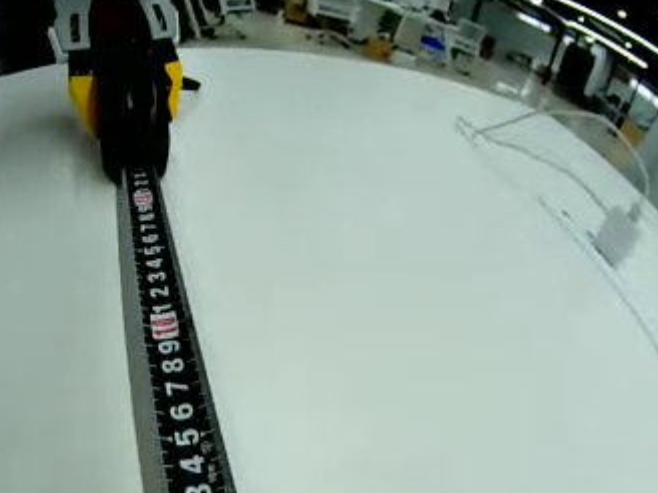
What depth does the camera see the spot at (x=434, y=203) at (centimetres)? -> Around 30.4 cm
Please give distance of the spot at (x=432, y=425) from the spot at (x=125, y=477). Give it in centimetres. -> Around 12.4 cm
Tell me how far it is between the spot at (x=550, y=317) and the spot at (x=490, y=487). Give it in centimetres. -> Around 13.4 cm
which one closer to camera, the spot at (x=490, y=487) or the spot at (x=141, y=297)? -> The spot at (x=490, y=487)
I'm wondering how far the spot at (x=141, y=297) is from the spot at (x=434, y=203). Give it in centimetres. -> Around 21.3 cm
